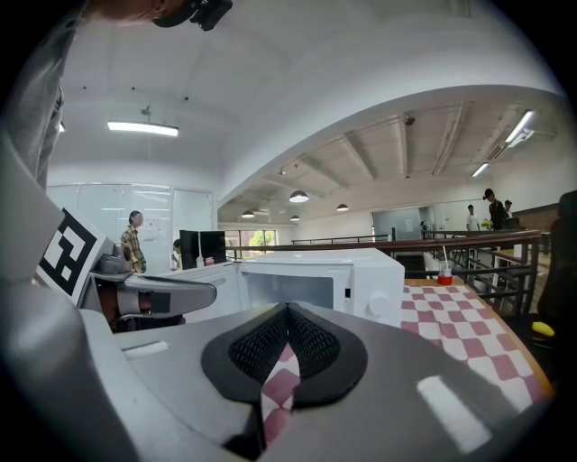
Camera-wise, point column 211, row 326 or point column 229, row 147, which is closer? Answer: point column 211, row 326
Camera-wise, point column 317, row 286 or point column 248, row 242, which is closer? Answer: point column 317, row 286
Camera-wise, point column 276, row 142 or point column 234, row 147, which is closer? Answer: point column 276, row 142
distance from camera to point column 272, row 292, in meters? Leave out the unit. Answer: 0.58
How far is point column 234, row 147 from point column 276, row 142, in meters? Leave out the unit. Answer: 1.50
